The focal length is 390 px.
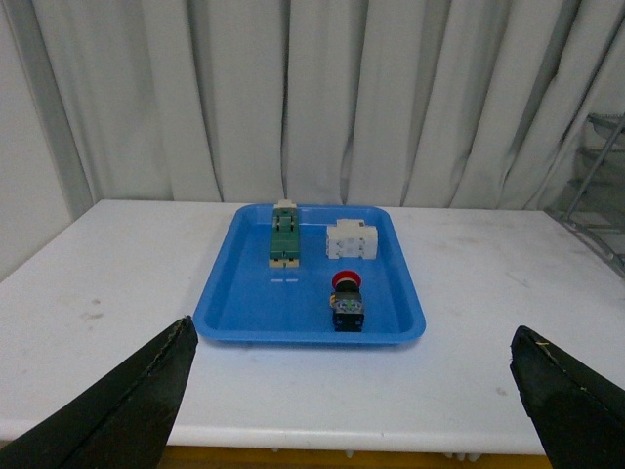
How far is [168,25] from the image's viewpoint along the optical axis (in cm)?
56.7

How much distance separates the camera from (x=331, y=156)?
687mm

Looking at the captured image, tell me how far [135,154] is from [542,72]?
69.5cm

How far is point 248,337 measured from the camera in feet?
1.379

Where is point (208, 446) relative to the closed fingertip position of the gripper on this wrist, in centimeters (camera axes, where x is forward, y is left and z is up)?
(25.7, 10.5, -16.9)

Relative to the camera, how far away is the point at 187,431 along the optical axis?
0.356 meters

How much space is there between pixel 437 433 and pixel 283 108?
20.43 inches

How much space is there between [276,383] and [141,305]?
0.221 metres

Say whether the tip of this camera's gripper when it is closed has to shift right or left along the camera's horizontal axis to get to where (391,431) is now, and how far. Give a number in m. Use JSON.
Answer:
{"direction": "right", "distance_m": 0.064}

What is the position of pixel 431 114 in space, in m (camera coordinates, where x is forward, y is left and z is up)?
(0.645, -0.198, 0.208)

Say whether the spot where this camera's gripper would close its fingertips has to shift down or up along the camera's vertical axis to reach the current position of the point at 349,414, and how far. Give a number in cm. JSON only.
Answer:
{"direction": "down", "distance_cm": 14.6}

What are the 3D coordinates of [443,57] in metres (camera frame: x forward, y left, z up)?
(0.592, -0.201, 0.280)

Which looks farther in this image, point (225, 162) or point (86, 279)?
point (225, 162)

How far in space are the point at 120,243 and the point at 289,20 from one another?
0.436 metres

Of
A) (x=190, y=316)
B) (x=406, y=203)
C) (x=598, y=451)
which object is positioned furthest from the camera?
(x=406, y=203)

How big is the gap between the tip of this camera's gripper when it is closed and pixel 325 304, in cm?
41.5

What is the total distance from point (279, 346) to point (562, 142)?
0.595 m

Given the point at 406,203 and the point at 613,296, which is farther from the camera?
the point at 406,203

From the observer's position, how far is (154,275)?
56.0 cm

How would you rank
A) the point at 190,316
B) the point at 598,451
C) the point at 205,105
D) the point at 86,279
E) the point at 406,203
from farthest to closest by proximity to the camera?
the point at 406,203, the point at 205,105, the point at 86,279, the point at 190,316, the point at 598,451

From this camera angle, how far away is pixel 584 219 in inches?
27.11

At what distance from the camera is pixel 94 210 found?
2.397 feet

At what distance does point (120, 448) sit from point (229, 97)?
0.625 m

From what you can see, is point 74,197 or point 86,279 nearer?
point 86,279

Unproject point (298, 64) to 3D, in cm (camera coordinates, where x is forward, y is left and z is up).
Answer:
(59.9, 2.1, 27.0)

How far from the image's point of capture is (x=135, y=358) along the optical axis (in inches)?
3.17

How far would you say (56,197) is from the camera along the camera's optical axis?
2.197ft
